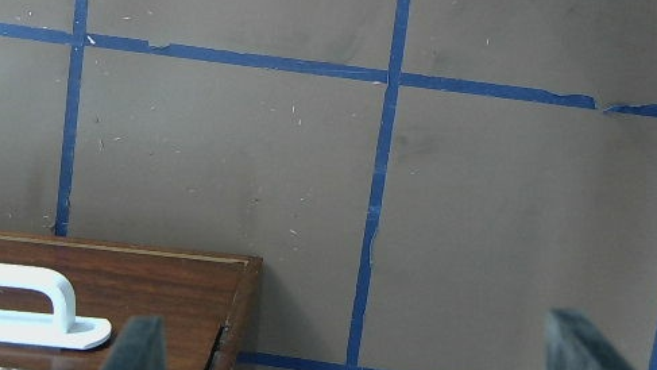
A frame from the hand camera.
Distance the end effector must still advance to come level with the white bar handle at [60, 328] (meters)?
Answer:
0.196 meters
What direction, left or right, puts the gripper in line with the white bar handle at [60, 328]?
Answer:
Left
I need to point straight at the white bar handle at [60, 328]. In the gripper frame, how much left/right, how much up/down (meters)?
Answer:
Left by 0.157 meters; down by 0.096 meters
